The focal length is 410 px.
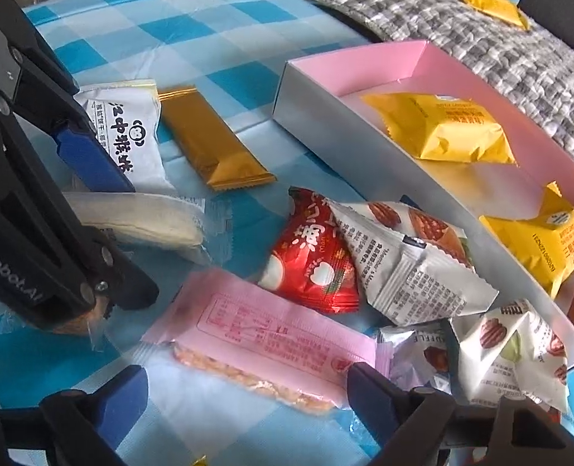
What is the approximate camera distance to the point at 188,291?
159 mm

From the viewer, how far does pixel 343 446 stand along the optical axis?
15.8 cm

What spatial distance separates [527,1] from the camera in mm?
648

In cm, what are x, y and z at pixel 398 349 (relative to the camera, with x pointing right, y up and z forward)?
(5.3, -5.3, 18.5)

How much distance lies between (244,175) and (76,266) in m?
0.14

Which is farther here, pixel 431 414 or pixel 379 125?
pixel 379 125

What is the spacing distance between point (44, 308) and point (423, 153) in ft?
0.78

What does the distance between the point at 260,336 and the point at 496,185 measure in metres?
0.26

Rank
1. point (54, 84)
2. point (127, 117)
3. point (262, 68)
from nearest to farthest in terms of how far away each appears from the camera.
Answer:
point (54, 84)
point (127, 117)
point (262, 68)

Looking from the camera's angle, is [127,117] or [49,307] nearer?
[49,307]

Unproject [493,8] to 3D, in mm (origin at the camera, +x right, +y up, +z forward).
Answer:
(318, 345, 506)

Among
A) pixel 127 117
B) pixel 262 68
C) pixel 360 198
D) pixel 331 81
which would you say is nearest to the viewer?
pixel 127 117

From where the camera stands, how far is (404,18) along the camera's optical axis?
1.360 ft

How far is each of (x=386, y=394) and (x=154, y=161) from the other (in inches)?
6.91

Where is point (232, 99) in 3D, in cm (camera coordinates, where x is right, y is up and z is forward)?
(-3.8, 9.9, 29.5)

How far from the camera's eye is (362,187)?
252mm

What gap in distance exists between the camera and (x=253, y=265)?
204 millimetres

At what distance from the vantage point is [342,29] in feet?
1.41

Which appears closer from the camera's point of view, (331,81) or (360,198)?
(360,198)

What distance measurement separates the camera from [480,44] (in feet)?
1.29

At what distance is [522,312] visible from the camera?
0.515ft

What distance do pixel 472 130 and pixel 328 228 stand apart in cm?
16.3

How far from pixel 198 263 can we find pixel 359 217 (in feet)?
0.26
